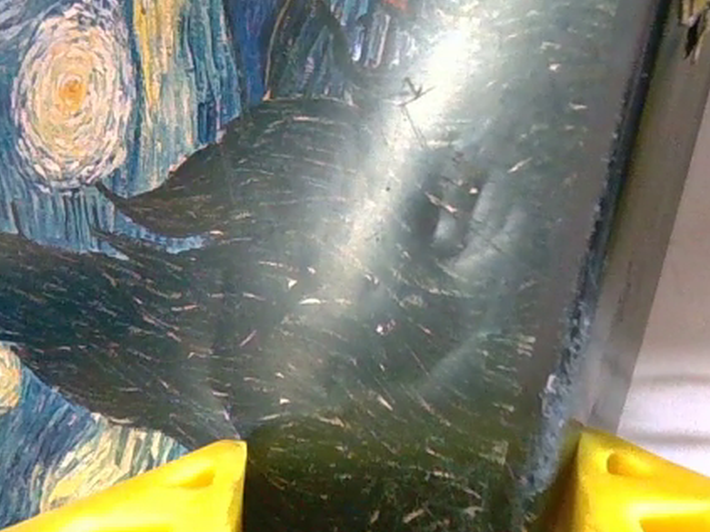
how far apart point (76, 474) and point (10, 207)
[centimetres] Number only. 5
Identify the one closer to the camera: point (10, 207) or point (348, 64). point (348, 64)
what is distance of point (51, 323) to the camera
[centimetres] Number only. 11
